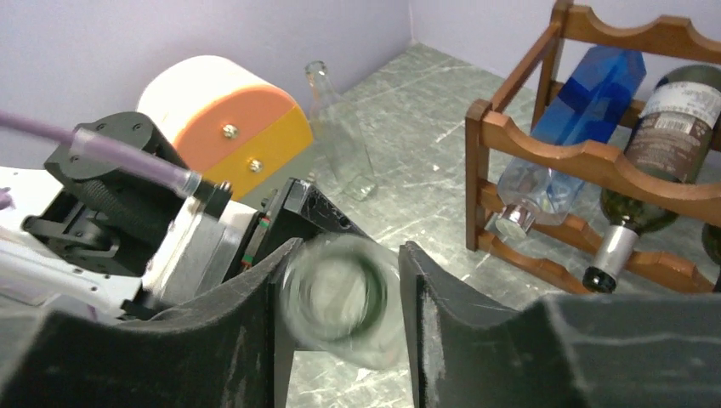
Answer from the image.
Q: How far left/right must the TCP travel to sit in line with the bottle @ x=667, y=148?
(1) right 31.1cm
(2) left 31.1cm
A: 1
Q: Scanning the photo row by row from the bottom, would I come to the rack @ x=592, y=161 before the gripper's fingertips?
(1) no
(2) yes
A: 1
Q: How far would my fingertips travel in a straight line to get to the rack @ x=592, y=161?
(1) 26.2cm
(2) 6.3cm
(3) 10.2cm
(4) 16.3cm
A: 1
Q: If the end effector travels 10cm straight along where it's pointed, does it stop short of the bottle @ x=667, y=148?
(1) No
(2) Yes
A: 2
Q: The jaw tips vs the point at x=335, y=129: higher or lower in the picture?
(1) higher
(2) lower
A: 2
